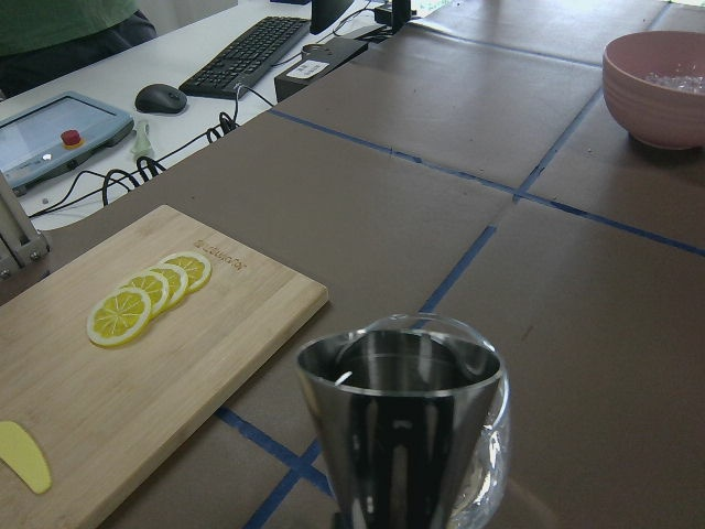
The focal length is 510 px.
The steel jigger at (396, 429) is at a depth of 188 mm.
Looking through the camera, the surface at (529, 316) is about 455 mm away.
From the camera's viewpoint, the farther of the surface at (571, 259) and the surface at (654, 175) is the surface at (654, 175).
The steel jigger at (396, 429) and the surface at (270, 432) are 222 mm apart.
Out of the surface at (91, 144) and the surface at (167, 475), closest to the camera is the surface at (167, 475).
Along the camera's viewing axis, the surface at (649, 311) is 453 mm out.
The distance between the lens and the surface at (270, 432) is 385 mm.
